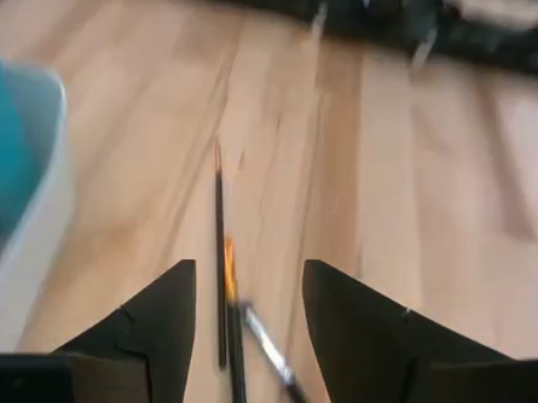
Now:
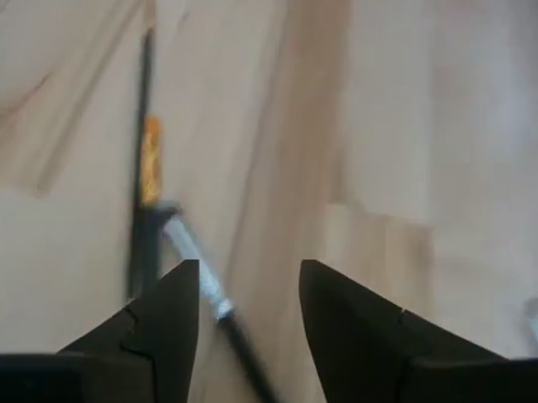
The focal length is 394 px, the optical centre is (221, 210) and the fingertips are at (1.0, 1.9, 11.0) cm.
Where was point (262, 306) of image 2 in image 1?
[310, 373]
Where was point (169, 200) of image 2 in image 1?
[244, 297]
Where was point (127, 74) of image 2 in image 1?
[207, 203]
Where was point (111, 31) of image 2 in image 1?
[192, 170]
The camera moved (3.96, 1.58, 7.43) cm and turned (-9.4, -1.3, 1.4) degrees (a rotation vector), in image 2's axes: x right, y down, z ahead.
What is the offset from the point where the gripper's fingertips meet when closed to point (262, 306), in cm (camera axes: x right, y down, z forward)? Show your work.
In image 1: (310, 373)
Lens distortion: small
With the camera's turn undone = (310, 373) rotated by (9.4, 1.3, -1.4) degrees = (318, 300)
Shift in x = 318 − 262 = 56 px
Pixels from centre = 318 − 221 = 97 px
Depth = (focal length × move right − pixels from centre × move ahead) ÷ shift = (394 × 3.96 − 97 × 7.43) ÷ 56 = (1560.24 − 720.71) ÷ 56 = 839.53 ÷ 56 = 15.0 cm
Right of the camera = (x − centre x) × depth ÷ focal length = (262 − 221) × 15.0 ÷ 394 = 1.6 cm
Down from the camera = (y − centre y) × depth ÷ focal length = (306 − 210) × 15.0 ÷ 394 = 3.7 cm
Offset = (right, down, depth) − fingertips = (1.6, 3.7, 15.0) − (1.0, 1.9, 11.0) = (0.6, 1.8, 4.0) cm
Is that point where the fingertips would close? no
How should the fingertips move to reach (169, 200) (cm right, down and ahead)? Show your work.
In image 1: (244, 297)
Lens distortion: small
With the camera's turn undone = (244, 297) rotated by (9.4, 1.3, -1.4) degrees = (254, 230)
Shift in x = 254 − 169 = 85 px
Pixels from centre = 254 − 221 = 33 px
Depth = (focal length × move right − pixels from centre × move ahead) ÷ shift = (394 × 3.96 − 33 × 7.43) ÷ 85 = (1560.24 − 245.19) ÷ 85 = 1315.05 ÷ 85 = 15.5 cm
Right of the camera = (x − centre x) × depth ÷ focal length = (169 − 221) × 15.5 ÷ 394 = -2.0 cm
Down from the camera = (y − centre y) × depth ÷ focal length = (200 − 210) × 15.5 ÷ 394 = -0.4 cm
Offset = (right, down, depth) − fingertips = (-2.0, -0.4, 15.5) − (1.0, 1.9, 11.0) = (-3.0, -2.3, 4.5) cm
Is that point where the fingertips would close? no
